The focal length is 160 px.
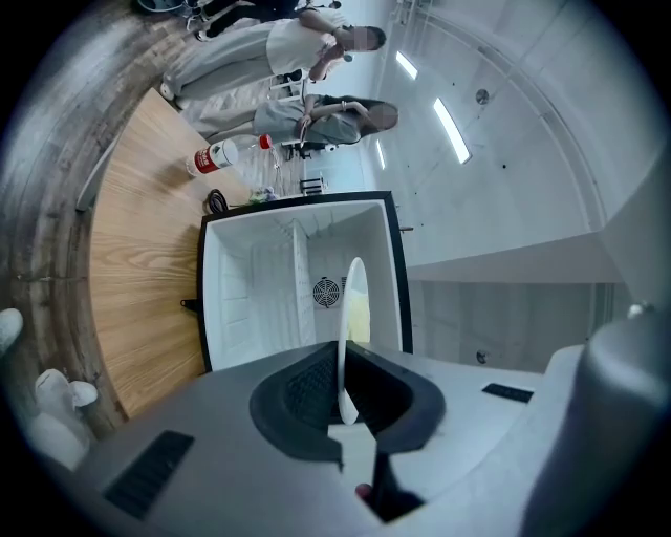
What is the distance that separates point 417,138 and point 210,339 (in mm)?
5332

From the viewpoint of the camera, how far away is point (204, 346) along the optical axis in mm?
270

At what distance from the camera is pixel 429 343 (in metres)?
3.825

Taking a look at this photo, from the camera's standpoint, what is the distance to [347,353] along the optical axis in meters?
0.097

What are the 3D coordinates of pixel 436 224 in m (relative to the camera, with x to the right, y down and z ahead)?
(2.452, -1.022, 3.474)

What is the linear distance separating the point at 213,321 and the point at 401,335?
1.305 feet

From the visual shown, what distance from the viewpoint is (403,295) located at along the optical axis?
279 millimetres

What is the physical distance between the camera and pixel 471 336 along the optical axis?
244.9 centimetres

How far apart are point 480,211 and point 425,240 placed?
1940 mm

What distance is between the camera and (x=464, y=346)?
2.581m

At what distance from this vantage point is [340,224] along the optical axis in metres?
0.401

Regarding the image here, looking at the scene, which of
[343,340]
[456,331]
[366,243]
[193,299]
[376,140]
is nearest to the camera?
[343,340]

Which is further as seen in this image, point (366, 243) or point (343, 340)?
point (366, 243)

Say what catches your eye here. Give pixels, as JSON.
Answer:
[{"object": "plate", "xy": [354, 298]}]

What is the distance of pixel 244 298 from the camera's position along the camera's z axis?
429mm

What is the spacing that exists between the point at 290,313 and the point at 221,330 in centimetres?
20.5

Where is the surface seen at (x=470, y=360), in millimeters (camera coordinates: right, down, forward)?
(2712, 1928, 2376)

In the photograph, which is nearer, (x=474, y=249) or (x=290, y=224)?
(x=290, y=224)
